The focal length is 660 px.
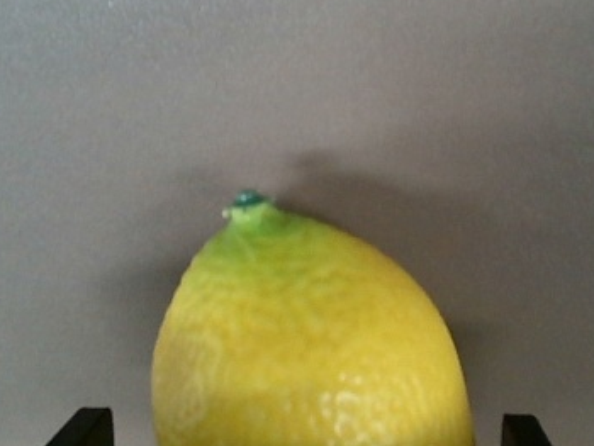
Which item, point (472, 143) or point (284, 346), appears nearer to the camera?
point (284, 346)

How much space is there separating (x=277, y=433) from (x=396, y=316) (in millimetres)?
29

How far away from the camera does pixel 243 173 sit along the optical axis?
0.15 metres

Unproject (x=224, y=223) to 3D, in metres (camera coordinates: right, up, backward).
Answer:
(-0.017, 0.000, -0.156)

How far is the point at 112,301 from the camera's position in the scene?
0.559 ft

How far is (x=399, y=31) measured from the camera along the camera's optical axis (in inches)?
5.15

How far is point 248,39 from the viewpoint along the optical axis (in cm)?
13.6

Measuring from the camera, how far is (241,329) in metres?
0.12

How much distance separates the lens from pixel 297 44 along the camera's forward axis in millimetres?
135

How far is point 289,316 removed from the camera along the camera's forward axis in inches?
4.50

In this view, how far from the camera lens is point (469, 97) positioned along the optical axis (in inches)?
5.32

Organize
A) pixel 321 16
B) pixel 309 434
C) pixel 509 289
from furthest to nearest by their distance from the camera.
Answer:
pixel 509 289, pixel 321 16, pixel 309 434

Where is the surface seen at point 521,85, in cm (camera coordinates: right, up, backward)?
(4.7, 2.9, -13.3)

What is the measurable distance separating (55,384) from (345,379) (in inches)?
4.22

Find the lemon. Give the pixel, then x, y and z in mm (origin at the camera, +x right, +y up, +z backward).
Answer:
[311,412], at (3, -31, -109)

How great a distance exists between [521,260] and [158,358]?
8.4 centimetres

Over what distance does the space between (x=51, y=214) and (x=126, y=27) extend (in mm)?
50

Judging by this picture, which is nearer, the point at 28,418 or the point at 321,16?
the point at 321,16
